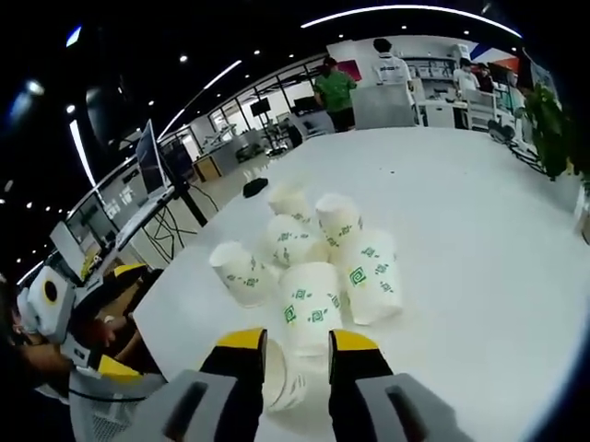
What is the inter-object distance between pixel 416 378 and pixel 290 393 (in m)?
0.130

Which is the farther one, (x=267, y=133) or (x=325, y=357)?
(x=267, y=133)

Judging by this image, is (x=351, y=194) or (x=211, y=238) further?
(x=211, y=238)

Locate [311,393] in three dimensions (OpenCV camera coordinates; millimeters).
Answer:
(15, 159, 151)

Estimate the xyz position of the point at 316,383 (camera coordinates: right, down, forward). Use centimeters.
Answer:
(2.1, 15.1, 15.9)

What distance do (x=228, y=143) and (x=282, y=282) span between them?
5.247 metres

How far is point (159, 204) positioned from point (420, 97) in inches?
121.13

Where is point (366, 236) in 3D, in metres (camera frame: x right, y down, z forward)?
(0.077, -0.002, 0.203)

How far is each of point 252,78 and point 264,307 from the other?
6.078 m

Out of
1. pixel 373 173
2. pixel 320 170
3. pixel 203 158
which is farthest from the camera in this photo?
pixel 203 158

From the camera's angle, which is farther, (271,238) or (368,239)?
(271,238)

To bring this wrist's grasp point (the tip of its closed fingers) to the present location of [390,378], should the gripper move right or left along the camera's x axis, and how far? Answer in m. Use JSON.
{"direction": "right", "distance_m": 0.027}

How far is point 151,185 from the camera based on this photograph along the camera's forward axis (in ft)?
1.843

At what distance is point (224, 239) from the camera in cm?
45.0

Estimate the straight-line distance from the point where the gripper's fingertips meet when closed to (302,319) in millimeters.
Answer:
43

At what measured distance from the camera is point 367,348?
0.281ft

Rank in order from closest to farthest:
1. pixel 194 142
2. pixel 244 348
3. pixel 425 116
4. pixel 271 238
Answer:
pixel 244 348 < pixel 271 238 < pixel 425 116 < pixel 194 142

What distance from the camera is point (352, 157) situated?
0.595m

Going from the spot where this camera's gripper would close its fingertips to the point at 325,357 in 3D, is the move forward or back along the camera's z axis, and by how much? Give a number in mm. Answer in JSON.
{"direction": "forward", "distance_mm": 52}

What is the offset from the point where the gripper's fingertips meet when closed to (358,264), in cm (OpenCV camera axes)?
(5.1, -2.8, 6.0)

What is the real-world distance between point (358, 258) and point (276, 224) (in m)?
0.139

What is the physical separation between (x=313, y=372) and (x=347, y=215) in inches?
7.42

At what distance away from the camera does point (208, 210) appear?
3122 millimetres

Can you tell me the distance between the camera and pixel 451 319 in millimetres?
149

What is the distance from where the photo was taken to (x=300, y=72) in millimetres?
3834

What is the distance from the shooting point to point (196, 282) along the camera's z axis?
1.180 feet

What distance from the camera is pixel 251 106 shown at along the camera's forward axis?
3.697 metres
